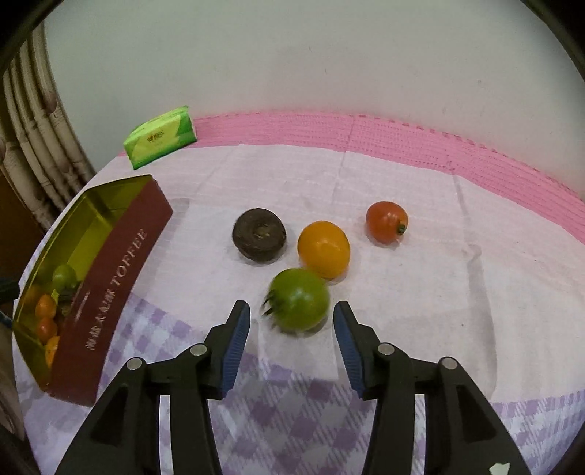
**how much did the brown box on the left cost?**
i can't tell what the box cost from a photo.

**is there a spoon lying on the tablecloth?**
no, there's no spoon on the tablecloth.

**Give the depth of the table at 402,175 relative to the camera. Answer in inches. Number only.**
8.6

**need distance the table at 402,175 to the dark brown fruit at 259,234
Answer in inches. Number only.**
6.8

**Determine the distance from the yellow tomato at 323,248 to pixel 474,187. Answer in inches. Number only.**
8.7

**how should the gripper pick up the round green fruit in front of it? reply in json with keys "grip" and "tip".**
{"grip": "close the fingers gently on opposite sides", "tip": "use light force so it doesn't get squashed or roll away"}

